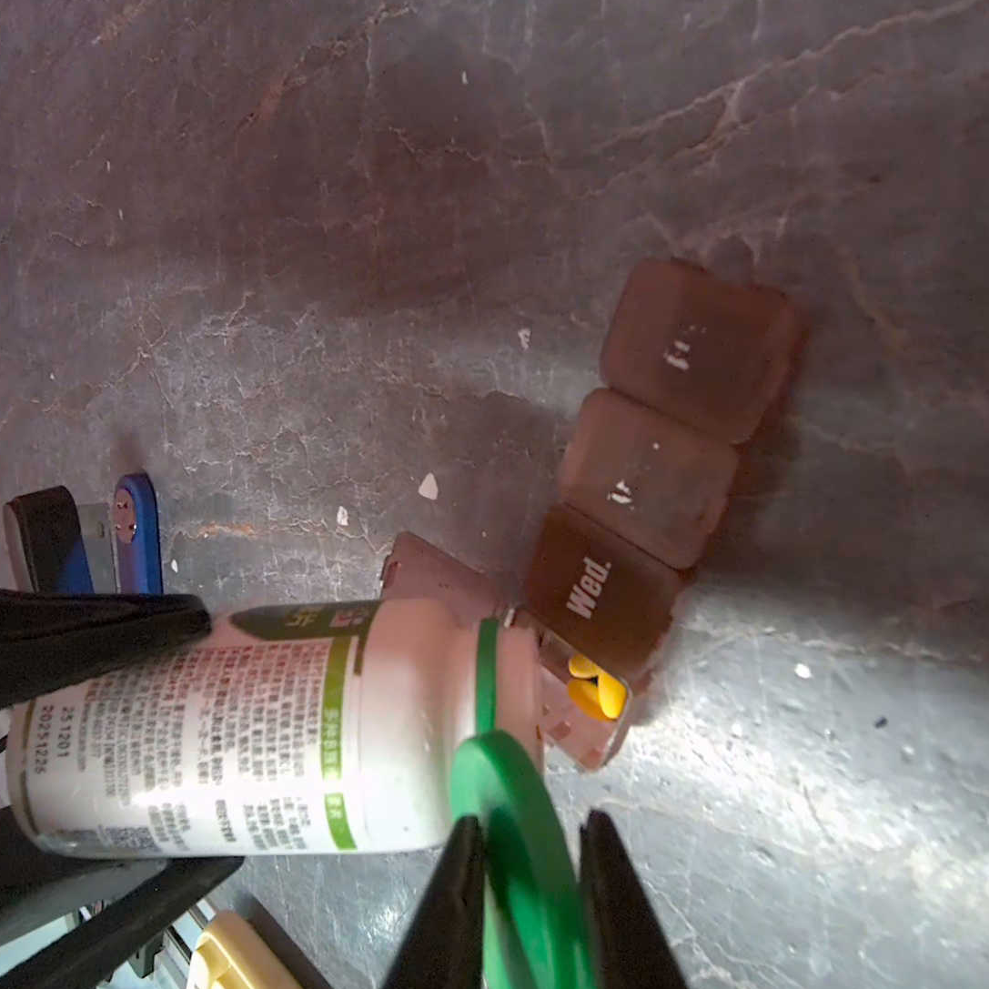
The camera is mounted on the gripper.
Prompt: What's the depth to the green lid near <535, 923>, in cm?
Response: 7.6 cm

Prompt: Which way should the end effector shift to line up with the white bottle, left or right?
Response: left

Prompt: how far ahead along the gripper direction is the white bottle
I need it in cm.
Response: 2.3 cm

